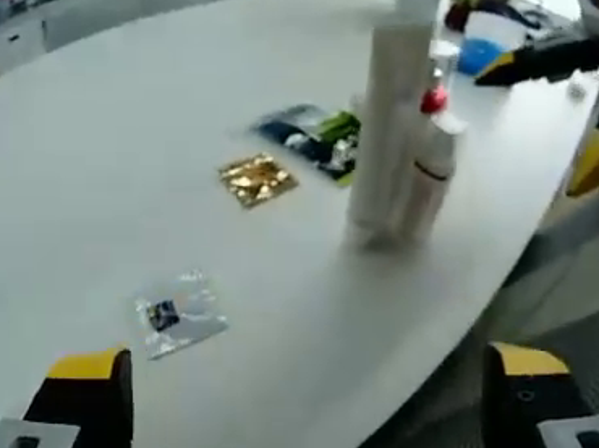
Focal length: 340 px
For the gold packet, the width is 59 mm.
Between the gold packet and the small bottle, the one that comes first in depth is the small bottle.
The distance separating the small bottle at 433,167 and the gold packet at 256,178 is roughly 183 mm.
